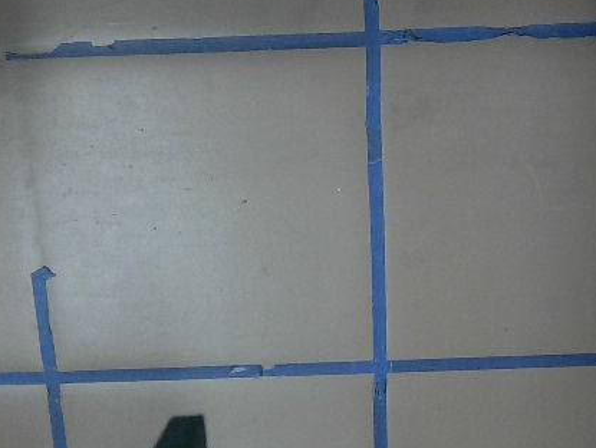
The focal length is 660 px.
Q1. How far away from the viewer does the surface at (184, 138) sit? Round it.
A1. Approximately 47 cm.

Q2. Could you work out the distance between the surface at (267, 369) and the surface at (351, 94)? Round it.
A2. Somewhere around 22 cm.

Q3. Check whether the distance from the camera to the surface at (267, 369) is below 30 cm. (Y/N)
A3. N

